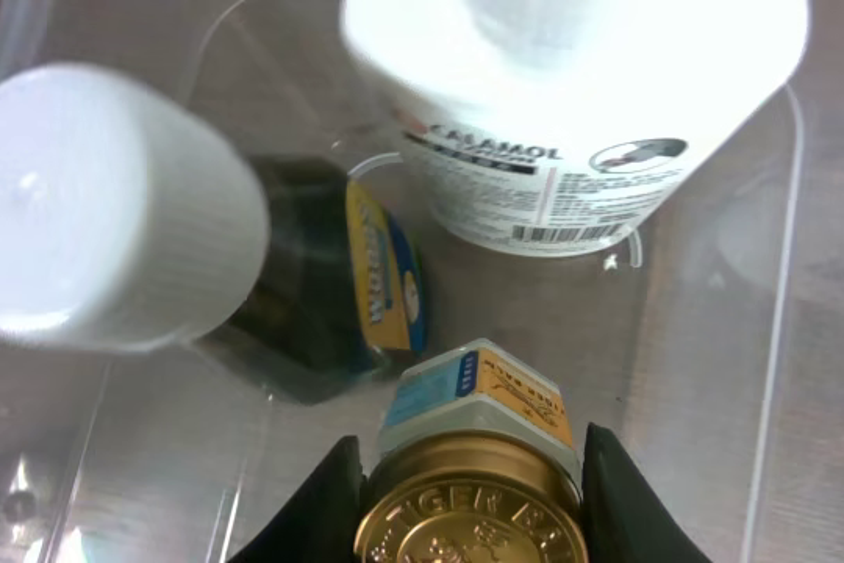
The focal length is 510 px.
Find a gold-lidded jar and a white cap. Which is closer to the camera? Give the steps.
Gold-lidded jar: pixel (472, 498), depth ~ 7.4 cm
White cap: pixel (108, 221), depth ~ 5.3 cm
Depths: 5.3 < 7.4
Answer: white cap
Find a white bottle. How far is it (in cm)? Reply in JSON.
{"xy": [569, 100], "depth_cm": 6.8}
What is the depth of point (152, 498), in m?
0.167
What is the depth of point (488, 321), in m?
0.160
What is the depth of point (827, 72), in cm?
15.8
